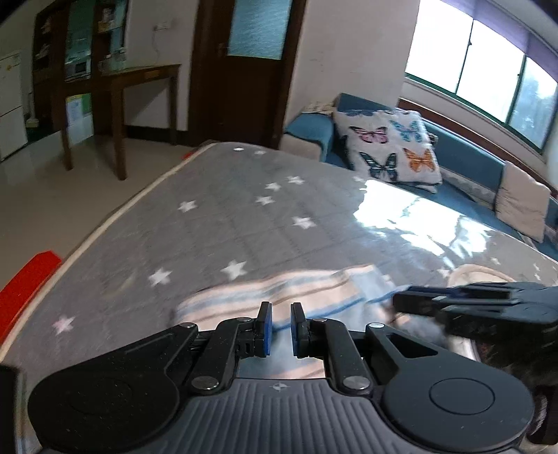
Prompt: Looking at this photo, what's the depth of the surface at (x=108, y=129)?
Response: 214 centimeters

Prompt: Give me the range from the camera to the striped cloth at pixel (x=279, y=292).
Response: 21 centimeters

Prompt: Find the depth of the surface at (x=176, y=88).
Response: 178 centimeters

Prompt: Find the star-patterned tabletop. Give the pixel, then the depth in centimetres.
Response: (x=244, y=217), 33 centimeters

